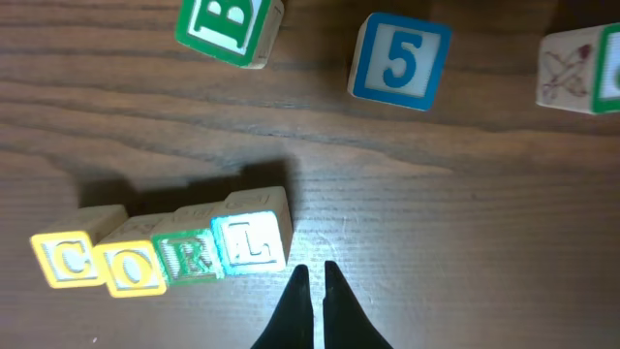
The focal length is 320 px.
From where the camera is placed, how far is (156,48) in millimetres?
146

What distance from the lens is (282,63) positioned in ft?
0.475

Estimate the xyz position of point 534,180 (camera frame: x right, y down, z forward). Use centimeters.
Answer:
(11.3, 0.4, 15.4)

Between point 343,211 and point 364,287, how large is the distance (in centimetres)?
4.9

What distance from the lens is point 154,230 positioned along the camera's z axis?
148mm

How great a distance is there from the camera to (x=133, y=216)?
17.2 centimetres

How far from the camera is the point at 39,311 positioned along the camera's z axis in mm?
201

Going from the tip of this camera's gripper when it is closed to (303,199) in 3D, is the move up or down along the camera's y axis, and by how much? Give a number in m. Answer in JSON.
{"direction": "up", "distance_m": 0.021}

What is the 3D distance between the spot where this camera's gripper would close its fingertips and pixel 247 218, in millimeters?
51

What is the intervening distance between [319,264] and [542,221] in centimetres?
11.9

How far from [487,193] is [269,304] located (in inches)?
5.36

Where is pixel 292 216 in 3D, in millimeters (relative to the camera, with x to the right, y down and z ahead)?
(-8, 23, 169)

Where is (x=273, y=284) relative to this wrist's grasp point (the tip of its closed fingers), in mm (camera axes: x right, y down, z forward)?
(-19, 30, 88)

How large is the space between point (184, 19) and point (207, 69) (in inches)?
1.37

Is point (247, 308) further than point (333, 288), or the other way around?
point (247, 308)

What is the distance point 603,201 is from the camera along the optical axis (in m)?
0.156

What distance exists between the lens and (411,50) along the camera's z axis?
11.2 centimetres

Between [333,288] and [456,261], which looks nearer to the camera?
[333,288]

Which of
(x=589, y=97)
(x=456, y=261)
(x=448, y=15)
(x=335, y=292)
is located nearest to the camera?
(x=335, y=292)

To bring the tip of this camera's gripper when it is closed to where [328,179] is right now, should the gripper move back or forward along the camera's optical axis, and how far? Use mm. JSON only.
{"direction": "forward", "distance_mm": 66}

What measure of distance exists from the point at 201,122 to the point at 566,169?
0.592ft

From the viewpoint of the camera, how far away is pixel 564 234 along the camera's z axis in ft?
0.532

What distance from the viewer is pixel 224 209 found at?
14.6 cm

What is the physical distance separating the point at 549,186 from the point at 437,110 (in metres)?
0.070

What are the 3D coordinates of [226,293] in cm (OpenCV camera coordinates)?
(-4.8, 7.2, 18.7)

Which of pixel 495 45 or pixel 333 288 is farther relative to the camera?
pixel 495 45

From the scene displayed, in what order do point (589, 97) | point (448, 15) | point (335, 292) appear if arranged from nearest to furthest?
point (335, 292) < point (589, 97) < point (448, 15)
